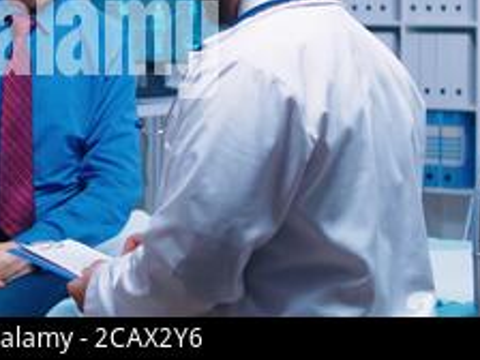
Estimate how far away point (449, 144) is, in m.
5.25
